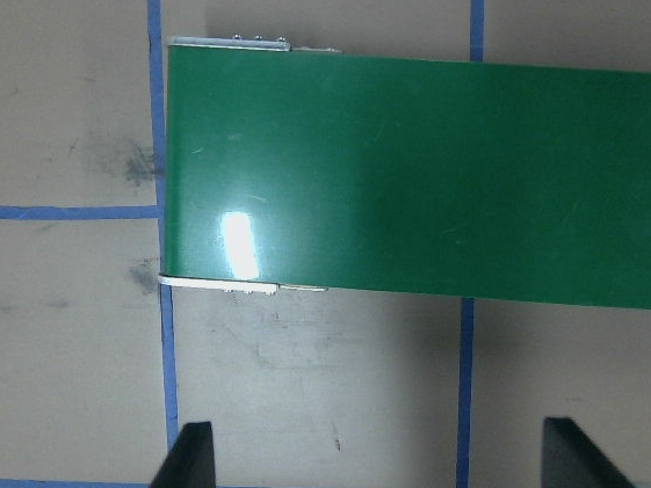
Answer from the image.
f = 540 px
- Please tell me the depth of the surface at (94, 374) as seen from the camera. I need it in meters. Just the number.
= 0.451
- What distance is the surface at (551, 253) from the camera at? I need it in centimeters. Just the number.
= 34.7
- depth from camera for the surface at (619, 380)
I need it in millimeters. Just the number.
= 426
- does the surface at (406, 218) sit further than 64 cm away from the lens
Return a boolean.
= false
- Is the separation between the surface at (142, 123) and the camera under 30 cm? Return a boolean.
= false
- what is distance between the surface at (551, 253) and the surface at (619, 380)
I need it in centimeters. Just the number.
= 15.7
